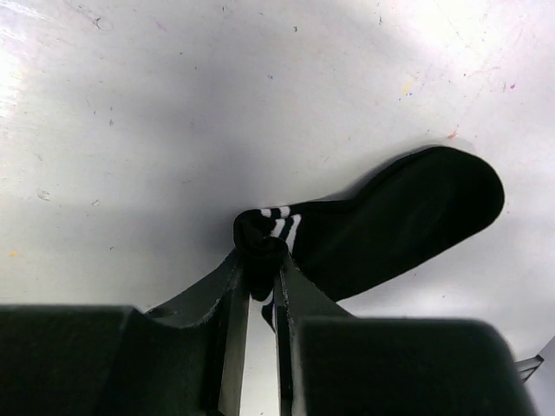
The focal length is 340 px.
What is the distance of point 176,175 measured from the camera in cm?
12.2

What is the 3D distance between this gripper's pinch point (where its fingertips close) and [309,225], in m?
0.026

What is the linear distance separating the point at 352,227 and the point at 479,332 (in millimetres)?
138

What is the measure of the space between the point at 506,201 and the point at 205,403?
0.247 metres

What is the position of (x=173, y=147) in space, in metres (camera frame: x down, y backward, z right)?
(-0.021, -0.116, -0.035)

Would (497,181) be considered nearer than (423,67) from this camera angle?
No

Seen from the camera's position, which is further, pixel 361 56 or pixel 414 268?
pixel 414 268

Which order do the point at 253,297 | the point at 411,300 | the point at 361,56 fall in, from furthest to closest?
1. the point at 411,300
2. the point at 253,297
3. the point at 361,56

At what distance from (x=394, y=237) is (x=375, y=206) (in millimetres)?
28

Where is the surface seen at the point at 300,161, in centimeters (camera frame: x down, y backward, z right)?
(-2.0, -14.2, 1.0)

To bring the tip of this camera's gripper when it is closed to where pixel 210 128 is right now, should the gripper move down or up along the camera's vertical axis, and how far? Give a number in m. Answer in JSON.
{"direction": "up", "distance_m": 0.046}

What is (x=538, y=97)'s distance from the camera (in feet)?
0.623

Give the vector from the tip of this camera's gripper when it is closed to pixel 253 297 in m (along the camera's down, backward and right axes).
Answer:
(0.023, -0.009, -0.005)

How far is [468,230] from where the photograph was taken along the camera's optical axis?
0.694ft

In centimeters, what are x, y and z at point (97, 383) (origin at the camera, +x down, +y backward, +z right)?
(1.5, -3.0, -1.6)

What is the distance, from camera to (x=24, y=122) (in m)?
0.094

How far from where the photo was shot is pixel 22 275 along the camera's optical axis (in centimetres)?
11.6

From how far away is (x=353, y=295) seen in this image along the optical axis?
199 millimetres

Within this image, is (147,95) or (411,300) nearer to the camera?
(147,95)

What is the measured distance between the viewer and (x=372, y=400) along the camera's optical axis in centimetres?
2.9

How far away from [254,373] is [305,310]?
0.507 ft

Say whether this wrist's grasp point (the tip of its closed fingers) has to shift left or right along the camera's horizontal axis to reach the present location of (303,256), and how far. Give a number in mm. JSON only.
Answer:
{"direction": "right", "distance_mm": 19}

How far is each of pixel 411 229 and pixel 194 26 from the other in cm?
14.8

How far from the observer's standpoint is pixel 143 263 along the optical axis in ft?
0.441

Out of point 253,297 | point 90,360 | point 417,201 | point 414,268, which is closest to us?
point 90,360

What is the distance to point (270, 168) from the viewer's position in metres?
0.138
